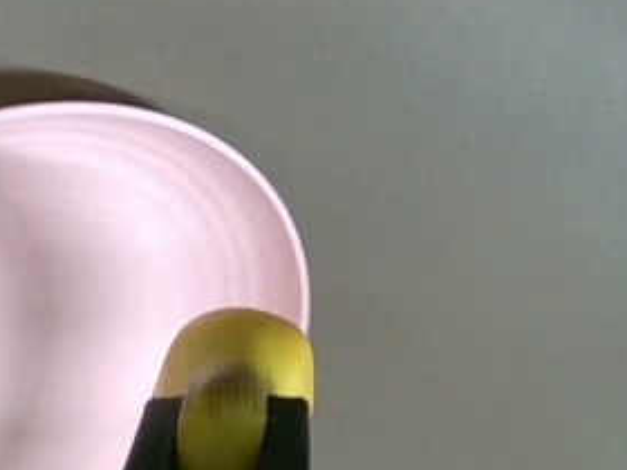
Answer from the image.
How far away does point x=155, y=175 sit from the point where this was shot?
I'd say 262mm.
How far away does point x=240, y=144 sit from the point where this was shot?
I'd say 292mm.
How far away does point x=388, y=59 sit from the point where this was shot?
I'd say 313mm.
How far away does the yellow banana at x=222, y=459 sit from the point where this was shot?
I'd say 143mm.
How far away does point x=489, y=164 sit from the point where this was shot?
I'd say 375mm.
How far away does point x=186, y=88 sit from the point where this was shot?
I'd say 269mm.
